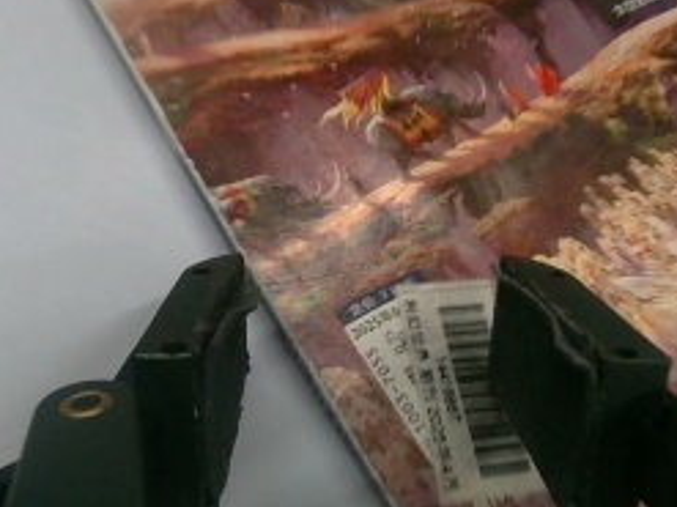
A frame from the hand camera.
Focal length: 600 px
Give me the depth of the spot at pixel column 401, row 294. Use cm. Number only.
10.1
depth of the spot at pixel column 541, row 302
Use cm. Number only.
8.1
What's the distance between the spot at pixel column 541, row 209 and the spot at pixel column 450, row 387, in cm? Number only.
4.5
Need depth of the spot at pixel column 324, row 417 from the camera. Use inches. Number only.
3.5
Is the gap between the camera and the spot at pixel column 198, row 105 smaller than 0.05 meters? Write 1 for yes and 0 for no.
0
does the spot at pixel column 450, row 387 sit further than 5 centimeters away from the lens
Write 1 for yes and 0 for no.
1
